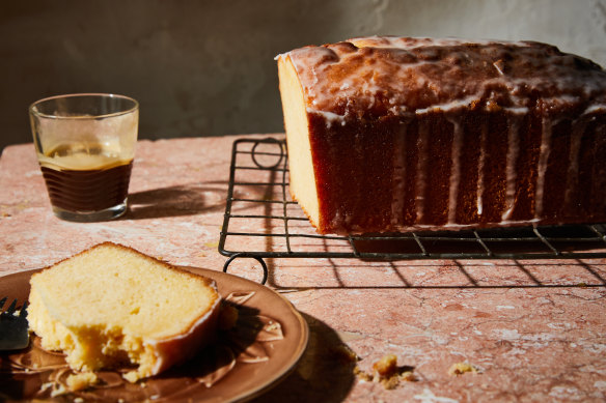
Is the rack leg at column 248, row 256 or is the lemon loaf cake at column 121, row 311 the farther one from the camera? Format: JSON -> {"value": "rack leg"}
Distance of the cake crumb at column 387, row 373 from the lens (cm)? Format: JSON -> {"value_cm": 47.8}
